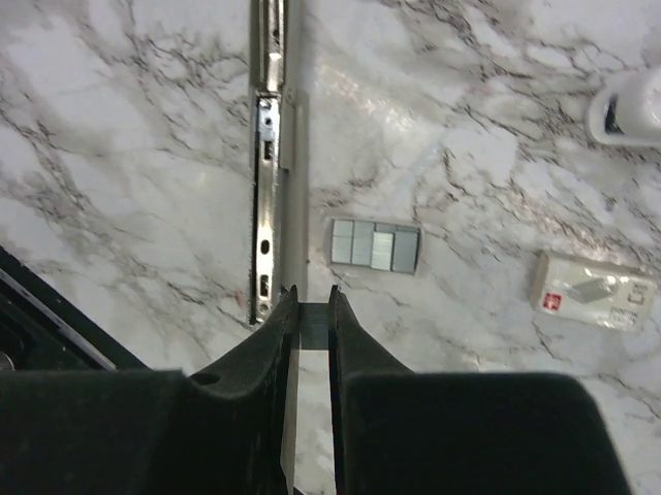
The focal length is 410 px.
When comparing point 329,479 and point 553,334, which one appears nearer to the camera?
point 553,334

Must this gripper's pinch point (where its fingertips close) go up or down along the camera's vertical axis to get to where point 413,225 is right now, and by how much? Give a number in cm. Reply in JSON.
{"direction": "up", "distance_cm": 3.4}

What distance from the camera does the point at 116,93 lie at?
272 mm

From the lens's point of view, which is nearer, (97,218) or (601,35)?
(601,35)

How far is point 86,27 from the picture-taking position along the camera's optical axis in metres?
0.269

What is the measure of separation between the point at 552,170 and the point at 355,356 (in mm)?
191

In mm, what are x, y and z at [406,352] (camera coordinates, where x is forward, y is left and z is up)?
(257, -46, -65)

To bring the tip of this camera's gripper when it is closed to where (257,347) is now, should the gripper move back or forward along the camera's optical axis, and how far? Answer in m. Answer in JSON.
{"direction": "back", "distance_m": 0.055}

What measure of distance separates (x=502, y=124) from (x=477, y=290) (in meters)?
0.096

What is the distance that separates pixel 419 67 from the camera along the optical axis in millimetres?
229

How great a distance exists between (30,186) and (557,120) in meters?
0.357

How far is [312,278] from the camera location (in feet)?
0.863

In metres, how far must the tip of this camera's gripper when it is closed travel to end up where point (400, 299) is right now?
0.115

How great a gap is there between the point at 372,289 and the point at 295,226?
62 mm

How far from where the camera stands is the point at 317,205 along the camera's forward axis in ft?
0.835

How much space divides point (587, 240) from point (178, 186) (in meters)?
0.254

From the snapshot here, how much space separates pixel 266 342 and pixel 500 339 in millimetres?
191

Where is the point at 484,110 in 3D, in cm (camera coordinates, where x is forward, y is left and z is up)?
(22.6, -8.5, 7.8)

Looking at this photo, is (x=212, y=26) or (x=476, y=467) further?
(x=212, y=26)

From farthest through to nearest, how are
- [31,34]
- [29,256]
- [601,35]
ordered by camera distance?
[29,256] > [31,34] > [601,35]

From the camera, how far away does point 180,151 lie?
26.9cm

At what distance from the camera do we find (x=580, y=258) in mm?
224

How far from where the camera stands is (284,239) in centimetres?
24.9

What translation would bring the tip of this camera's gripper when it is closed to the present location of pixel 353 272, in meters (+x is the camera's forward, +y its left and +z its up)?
(0.108, -0.019, 0.005)

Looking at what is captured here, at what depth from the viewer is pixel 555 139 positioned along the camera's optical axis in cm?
22.1

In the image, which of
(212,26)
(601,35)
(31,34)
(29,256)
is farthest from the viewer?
(29,256)

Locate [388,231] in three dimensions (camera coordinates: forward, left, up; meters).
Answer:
(0.241, -0.033, 0.011)
